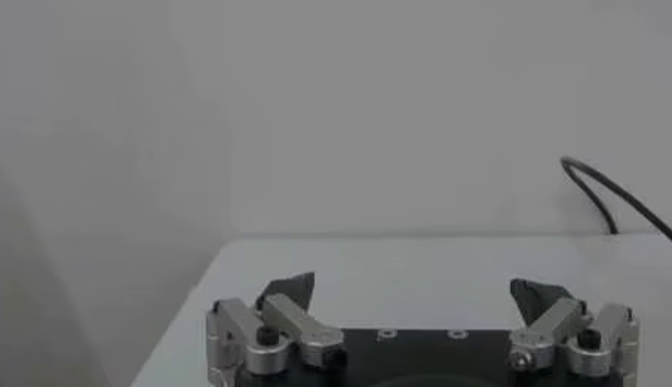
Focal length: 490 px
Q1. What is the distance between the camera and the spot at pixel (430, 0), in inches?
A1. 18.5

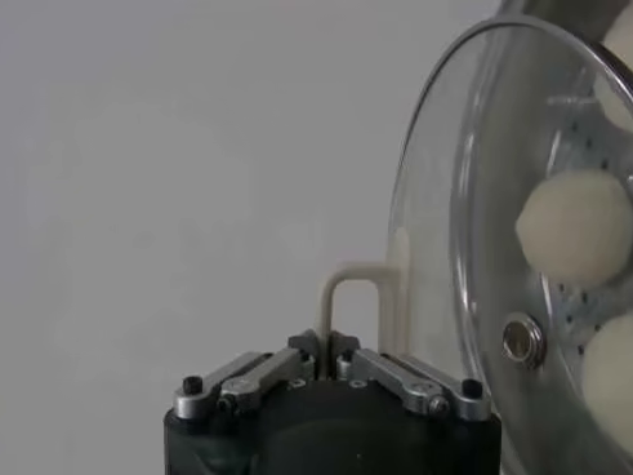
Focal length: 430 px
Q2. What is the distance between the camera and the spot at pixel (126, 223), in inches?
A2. 20.2

